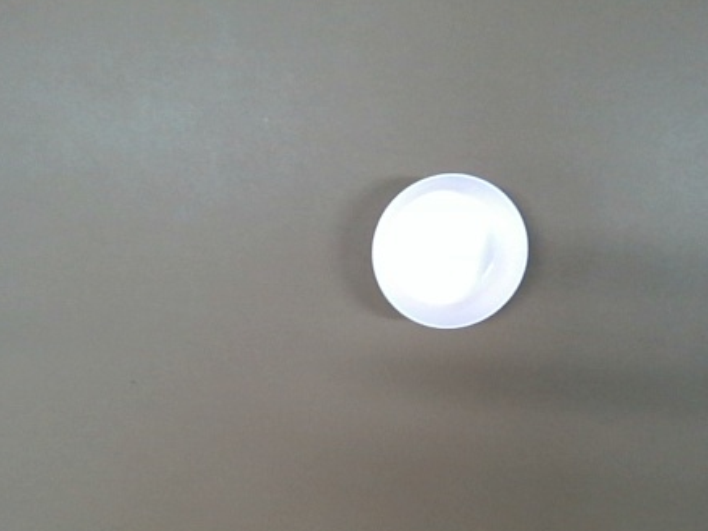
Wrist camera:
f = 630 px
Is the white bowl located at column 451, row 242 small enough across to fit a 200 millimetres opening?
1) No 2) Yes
2)
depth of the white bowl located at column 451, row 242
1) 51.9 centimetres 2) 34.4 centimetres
1)
